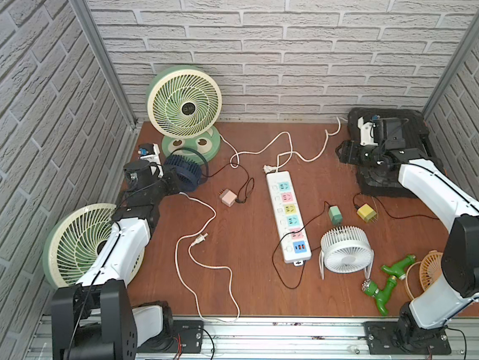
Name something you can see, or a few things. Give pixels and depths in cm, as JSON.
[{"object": "white small desk fan", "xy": [345, 249], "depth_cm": 77.2}]
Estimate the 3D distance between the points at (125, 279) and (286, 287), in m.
0.482
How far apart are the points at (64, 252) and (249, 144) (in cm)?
66.2
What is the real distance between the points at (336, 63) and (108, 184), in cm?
91.5
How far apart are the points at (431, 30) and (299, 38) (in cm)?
41.7
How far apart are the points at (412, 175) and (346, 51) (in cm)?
56.9
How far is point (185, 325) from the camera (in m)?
0.768
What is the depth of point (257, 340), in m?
0.781
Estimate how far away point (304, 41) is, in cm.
99.9
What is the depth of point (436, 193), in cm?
55.1
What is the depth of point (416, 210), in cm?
98.6
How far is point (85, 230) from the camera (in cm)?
74.5
